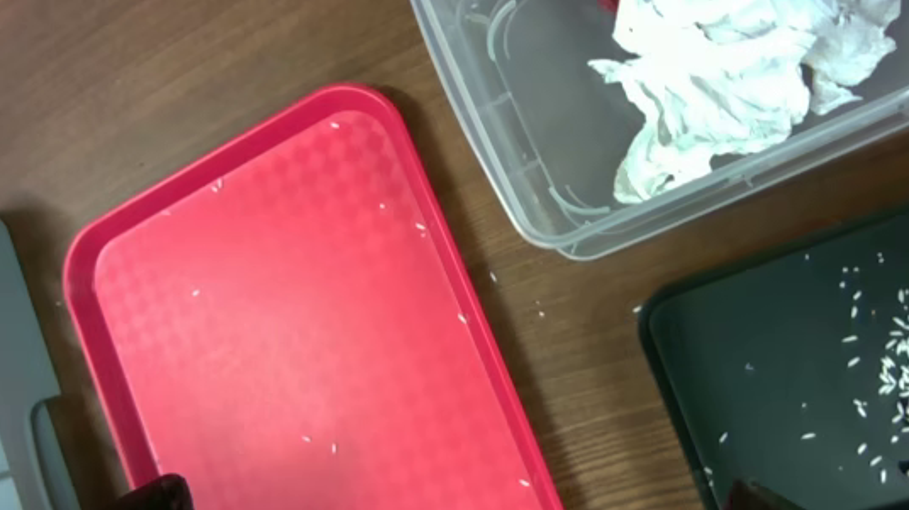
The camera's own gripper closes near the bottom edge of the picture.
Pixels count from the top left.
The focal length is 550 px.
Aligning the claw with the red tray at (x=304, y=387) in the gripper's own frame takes 109 millimetres left and 144 millimetres down.
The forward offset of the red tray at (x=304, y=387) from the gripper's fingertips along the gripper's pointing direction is 255 millimetres.
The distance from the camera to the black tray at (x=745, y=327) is 318 millimetres.
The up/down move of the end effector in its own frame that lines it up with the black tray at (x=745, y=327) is 75 millimetres down.
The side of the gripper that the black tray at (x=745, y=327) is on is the right.
